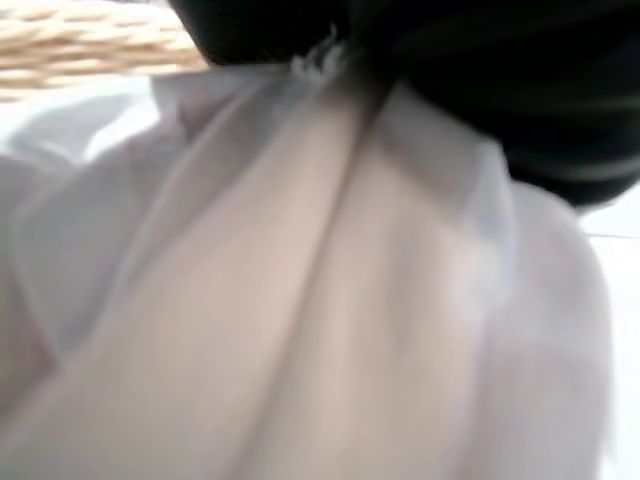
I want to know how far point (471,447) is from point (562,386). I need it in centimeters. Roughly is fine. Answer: about 4 cm
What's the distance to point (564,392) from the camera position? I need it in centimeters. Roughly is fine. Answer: about 10 cm
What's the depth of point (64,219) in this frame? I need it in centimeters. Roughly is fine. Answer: about 10 cm
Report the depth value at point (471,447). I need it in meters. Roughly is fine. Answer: about 0.09 m
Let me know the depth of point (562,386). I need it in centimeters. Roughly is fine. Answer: about 10 cm
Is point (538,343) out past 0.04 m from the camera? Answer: yep
